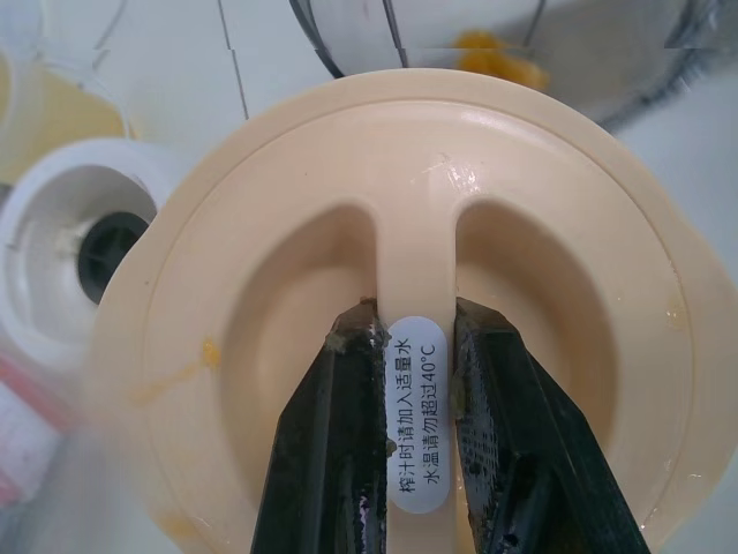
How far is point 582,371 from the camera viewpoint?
103 mm

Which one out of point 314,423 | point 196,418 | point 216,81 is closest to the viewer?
point 314,423

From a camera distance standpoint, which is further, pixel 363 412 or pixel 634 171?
pixel 634 171

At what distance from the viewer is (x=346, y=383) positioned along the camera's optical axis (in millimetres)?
70

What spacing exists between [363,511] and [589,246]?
71 millimetres

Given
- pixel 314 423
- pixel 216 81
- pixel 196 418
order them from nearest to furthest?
1. pixel 314 423
2. pixel 196 418
3. pixel 216 81

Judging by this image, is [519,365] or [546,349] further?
[546,349]

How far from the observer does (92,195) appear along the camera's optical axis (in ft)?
0.68

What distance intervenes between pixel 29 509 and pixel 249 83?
13.57 inches

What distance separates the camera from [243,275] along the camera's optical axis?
99mm

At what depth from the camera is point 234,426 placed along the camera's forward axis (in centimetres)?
10.2

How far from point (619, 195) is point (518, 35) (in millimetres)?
252

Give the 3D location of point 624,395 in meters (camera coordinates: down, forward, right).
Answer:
(0.024, 0.094, 0.054)

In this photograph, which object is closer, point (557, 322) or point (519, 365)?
point (519, 365)

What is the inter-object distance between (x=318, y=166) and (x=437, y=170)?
26 mm

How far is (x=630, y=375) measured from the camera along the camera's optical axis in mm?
94

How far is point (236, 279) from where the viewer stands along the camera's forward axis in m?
0.10

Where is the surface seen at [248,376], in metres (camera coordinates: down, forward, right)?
(0.024, 0.109, -0.029)

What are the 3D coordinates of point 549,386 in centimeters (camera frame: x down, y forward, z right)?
(1.7, 7.0, 2.8)

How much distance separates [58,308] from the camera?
193 mm

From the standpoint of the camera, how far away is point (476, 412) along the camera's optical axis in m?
0.07

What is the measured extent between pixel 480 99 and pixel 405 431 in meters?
0.07

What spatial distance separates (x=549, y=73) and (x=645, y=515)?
0.28 metres
